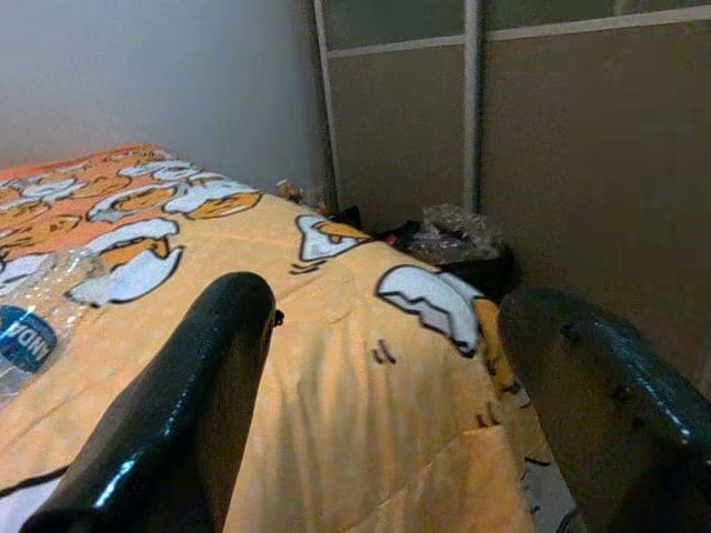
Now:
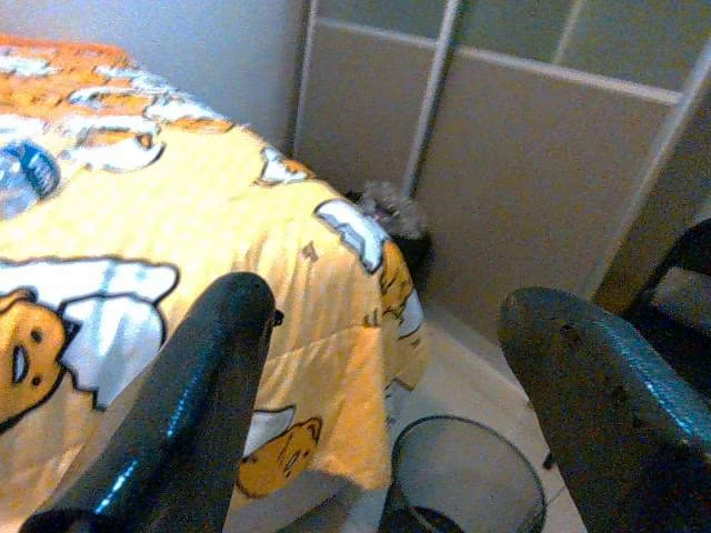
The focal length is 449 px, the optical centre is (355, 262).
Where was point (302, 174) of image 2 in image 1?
[349, 241]
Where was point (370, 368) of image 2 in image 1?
[501, 480]
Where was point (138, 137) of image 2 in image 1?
[153, 246]
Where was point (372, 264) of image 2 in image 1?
[469, 342]
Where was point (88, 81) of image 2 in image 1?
[110, 189]
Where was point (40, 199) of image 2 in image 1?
[33, 373]
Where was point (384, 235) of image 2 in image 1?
[471, 293]
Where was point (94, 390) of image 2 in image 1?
out of view
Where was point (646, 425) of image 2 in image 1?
on the gripper
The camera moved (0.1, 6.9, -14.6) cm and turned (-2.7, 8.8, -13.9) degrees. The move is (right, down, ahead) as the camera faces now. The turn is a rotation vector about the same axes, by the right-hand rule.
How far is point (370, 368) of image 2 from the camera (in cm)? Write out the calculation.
In image 1: (501, 480)
Lens distortion: small
Without the rotation = (501, 480) rotated by (2.7, -8.8, 13.9) degrees = (376, 468)
Shift in y = 468 - 368 = 100 px
Pixels from centre = 468 - 262 = 206 px
Depth = (focal length × move down - pixels from centre × move ahead) / shift = (449 × 6.9 - 206 × (-14.6)) / 100 = (3098.1 - (-3007.6)) / 100 = 6105.7 / 100 = 61.1 cm
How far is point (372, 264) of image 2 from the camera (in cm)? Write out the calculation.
In image 1: (469, 342)
Lens distortion: small
Without the rotation = (469, 342) rotated by (2.7, -8.8, 13.9) degrees = (379, 335)
Shift in y = 335 - 264 = 71 px
Pixels from centre = 335 - 262 = 73 px
Depth = (focal length × move down - pixels from centre × move ahead) / shift = (449 × 6.9 - 73 × (-14.6)) / 71 = (3098.1 - (-1065.8)) / 71 = 4163.9 / 71 = 58.6 cm
